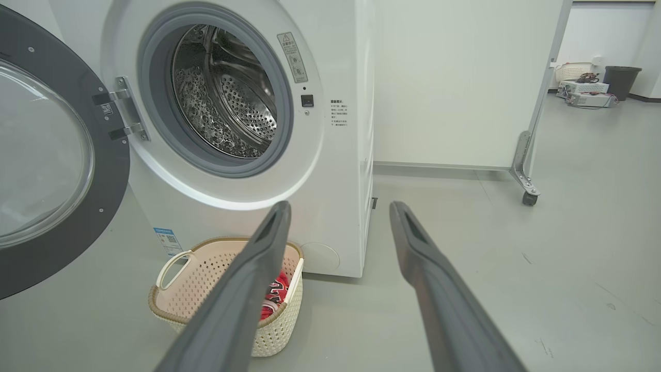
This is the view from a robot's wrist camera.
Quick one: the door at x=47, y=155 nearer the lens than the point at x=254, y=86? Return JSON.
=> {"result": true}
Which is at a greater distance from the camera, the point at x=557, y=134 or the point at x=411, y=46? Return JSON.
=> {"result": "point at x=557, y=134"}
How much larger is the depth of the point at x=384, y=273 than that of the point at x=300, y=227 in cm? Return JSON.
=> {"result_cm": 9.2}
